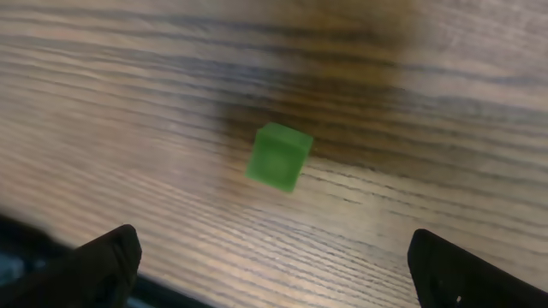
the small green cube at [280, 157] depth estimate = 0.135 m.
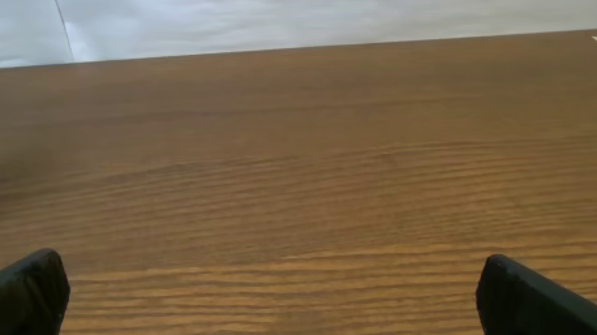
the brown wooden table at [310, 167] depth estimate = 0.397 m.
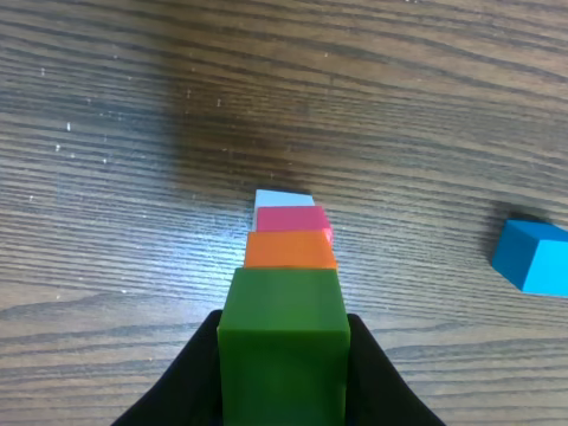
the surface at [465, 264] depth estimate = 0.196 m.
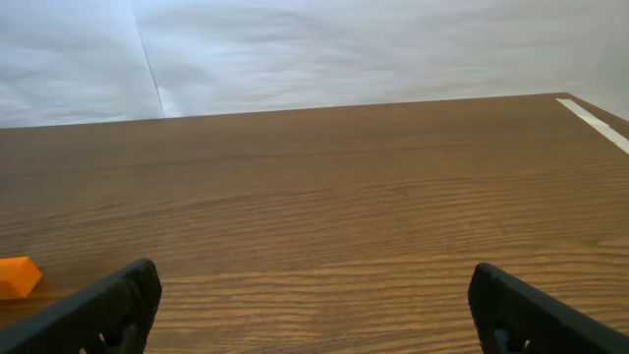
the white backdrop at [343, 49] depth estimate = 0.567 m.
